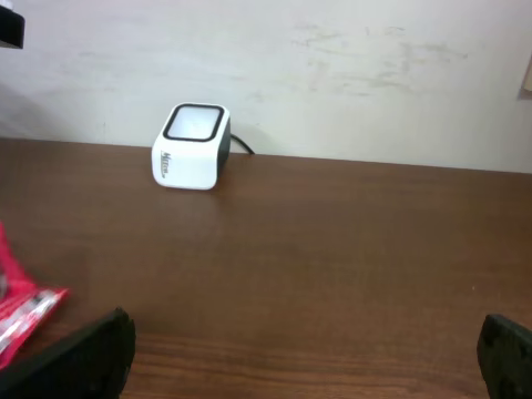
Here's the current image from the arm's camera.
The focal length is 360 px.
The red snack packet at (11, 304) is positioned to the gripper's left.
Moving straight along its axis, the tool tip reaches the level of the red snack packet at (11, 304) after 14.2 centimetres.
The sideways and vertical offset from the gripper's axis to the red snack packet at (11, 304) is 22.6 centimetres left and 11.7 centimetres down.
